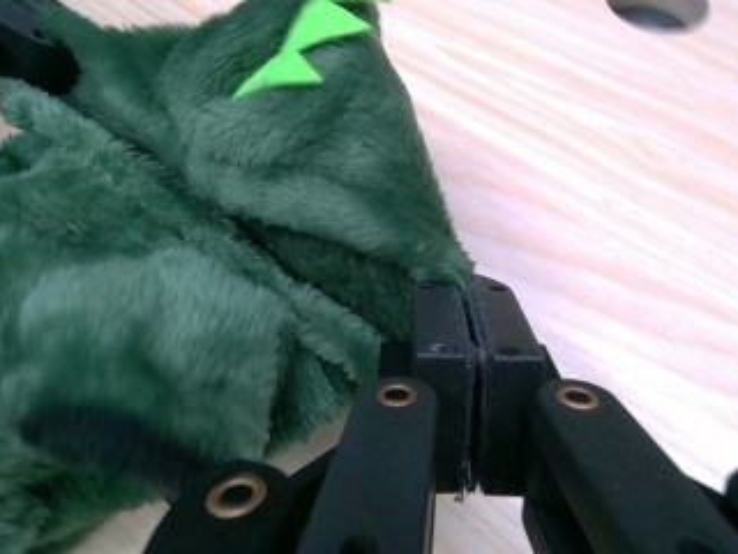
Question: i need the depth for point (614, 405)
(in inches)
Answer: 2.5 inches

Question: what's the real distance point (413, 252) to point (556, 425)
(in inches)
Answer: 1.8 inches

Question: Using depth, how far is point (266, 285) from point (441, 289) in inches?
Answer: 1.5 inches

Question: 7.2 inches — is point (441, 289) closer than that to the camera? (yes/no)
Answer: yes

